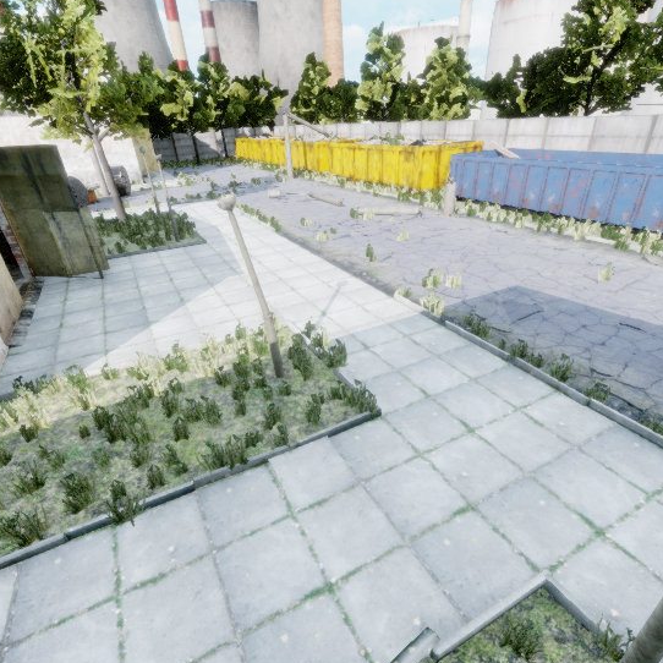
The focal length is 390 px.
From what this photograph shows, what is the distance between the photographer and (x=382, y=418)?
20.6ft

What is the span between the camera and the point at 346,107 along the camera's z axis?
49.0m

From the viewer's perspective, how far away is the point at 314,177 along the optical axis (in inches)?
1293

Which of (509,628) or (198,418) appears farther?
(198,418)

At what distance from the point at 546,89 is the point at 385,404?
27.0 meters

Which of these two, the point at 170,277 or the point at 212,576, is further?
the point at 170,277

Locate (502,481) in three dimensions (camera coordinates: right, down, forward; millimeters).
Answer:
(2267, 1996, 5069)

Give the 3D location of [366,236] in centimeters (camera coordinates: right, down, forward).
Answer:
(145, -387, 1644)

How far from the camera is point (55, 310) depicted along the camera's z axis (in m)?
11.0

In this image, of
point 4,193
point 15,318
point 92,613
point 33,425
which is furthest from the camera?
point 4,193

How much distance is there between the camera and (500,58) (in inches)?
2264

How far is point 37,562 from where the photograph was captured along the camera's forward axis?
4361mm

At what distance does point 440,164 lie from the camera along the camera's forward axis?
24439 millimetres

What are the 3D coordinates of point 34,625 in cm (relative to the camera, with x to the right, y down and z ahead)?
(-297, 295, 376)

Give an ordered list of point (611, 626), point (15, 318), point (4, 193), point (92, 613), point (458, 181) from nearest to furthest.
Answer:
1. point (611, 626)
2. point (92, 613)
3. point (15, 318)
4. point (4, 193)
5. point (458, 181)

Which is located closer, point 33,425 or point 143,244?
point 33,425

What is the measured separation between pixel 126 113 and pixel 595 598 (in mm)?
22909

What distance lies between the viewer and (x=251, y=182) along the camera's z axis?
3293 cm

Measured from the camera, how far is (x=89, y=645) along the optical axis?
11.7 feet

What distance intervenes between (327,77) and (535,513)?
59.8 metres

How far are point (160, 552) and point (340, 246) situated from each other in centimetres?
1260

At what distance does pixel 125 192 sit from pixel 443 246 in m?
24.7

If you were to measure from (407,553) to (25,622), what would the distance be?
158 inches
